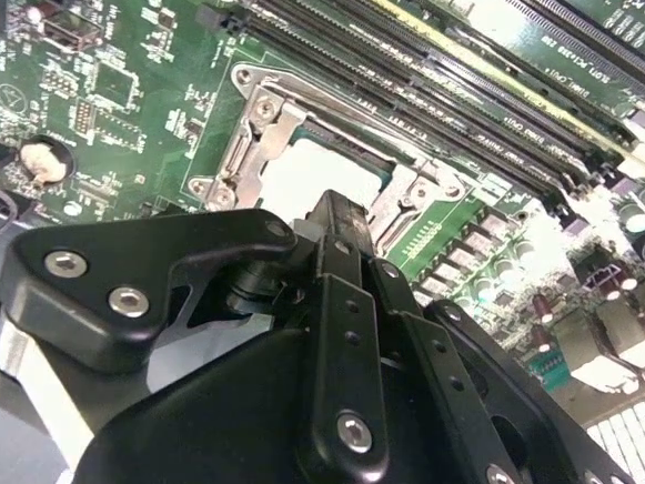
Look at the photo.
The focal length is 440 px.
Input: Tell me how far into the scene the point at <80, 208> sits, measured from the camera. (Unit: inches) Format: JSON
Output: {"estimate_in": 8}
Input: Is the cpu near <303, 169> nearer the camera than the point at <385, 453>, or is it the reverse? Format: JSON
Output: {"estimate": "point at <385, 453>"}
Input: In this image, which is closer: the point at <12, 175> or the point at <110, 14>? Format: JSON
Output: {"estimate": "point at <110, 14>"}
